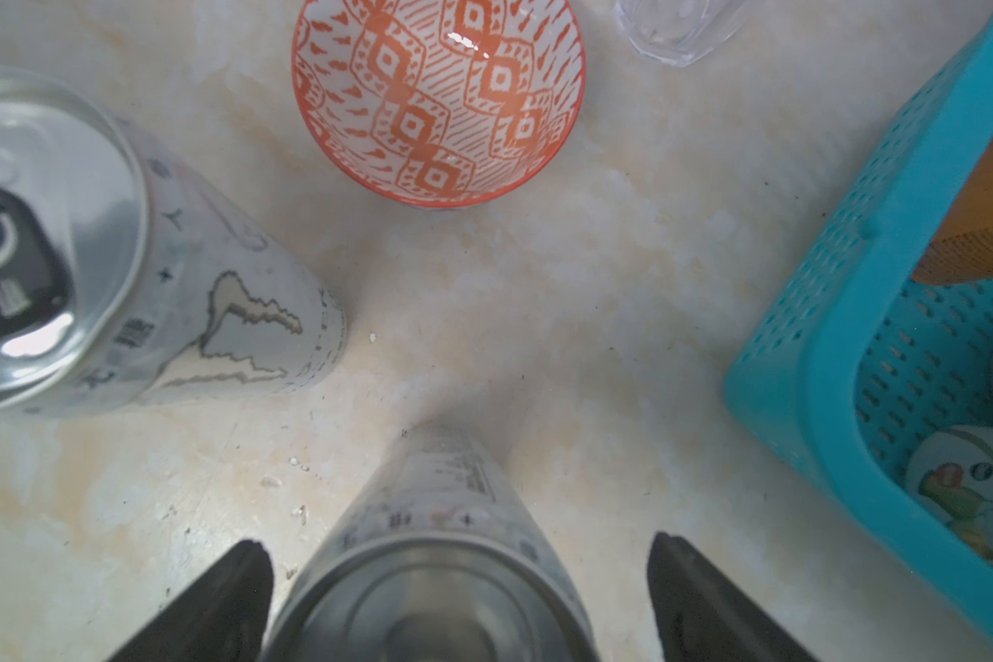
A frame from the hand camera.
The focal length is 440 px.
Q: What is the full left/right, up/down, forward/back move of the jaws toward the teal basket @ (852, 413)? Reply in plain English.
A: 9.8 centimeters right, 1.3 centimeters up and 2.6 centimeters forward to reach the teal basket.
Q: If we only count the gripper's forward direction, how far is the patterned orange bowl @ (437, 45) from the fingertips? Answer in a sentence.
A: It's 17.4 centimeters.
Q: The patterned orange bowl, relative to the gripper: left side or right side? Answer in a sentence.
A: The answer is left.
